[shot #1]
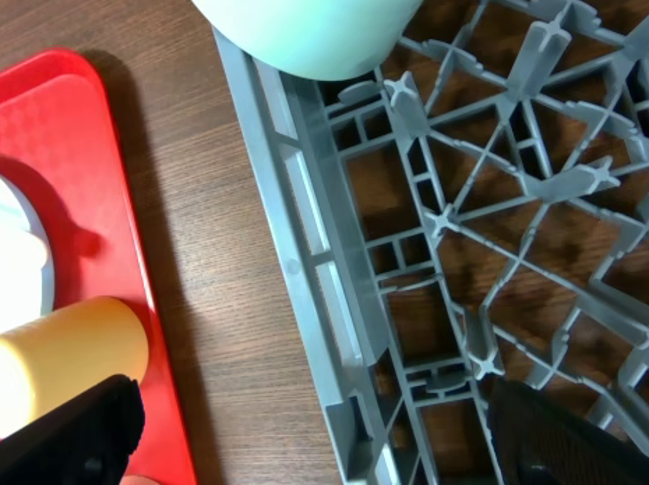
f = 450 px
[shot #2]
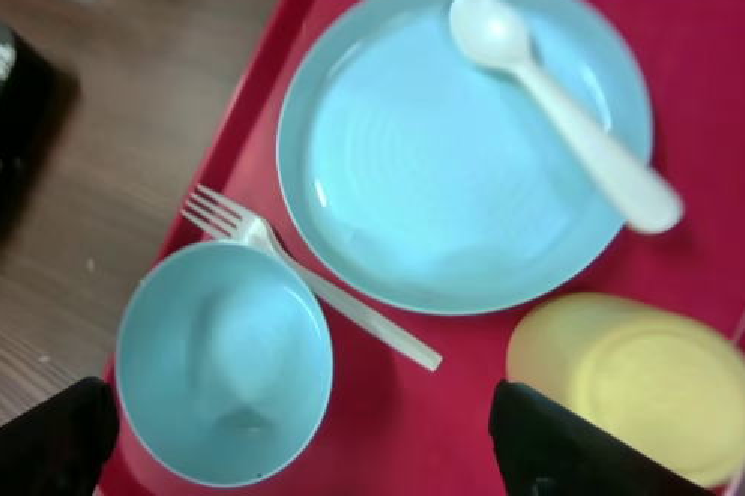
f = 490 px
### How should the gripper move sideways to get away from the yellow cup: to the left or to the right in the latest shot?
left

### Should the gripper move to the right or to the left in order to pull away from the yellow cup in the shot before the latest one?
right

